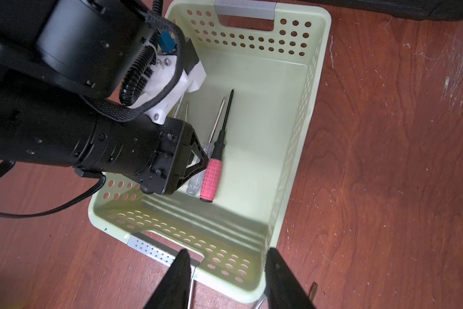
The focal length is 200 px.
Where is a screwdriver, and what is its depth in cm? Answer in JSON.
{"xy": [212, 176], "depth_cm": 27.1}
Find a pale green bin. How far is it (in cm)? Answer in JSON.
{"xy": [230, 230], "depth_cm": 26.6}
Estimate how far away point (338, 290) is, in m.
0.230
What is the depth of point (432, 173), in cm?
23.8
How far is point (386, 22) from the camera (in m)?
0.288
